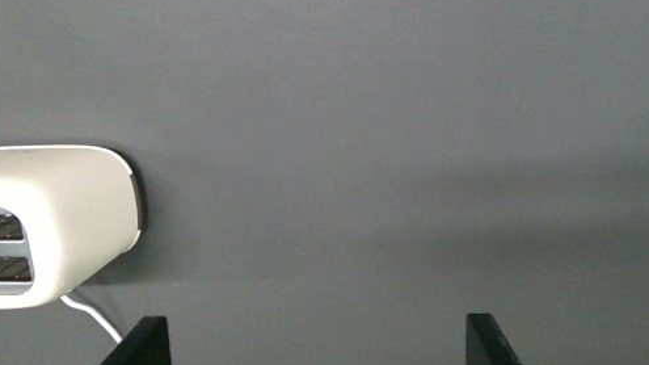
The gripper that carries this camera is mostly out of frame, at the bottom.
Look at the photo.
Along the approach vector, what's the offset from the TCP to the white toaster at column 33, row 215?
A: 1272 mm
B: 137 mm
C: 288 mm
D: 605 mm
C
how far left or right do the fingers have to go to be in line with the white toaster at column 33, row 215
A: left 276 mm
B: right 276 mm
A
